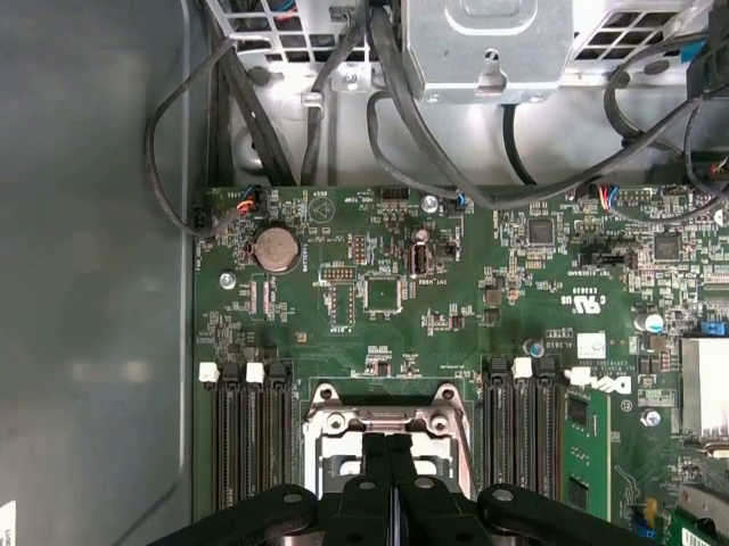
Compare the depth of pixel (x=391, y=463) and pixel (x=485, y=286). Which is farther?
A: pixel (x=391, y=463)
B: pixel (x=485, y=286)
B: pixel (x=485, y=286)
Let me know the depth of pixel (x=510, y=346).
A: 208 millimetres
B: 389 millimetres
A: 208 millimetres
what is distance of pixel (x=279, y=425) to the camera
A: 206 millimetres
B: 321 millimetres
A: 206 millimetres
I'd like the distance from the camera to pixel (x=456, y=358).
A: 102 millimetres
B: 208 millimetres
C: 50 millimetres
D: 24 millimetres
B: 208 millimetres
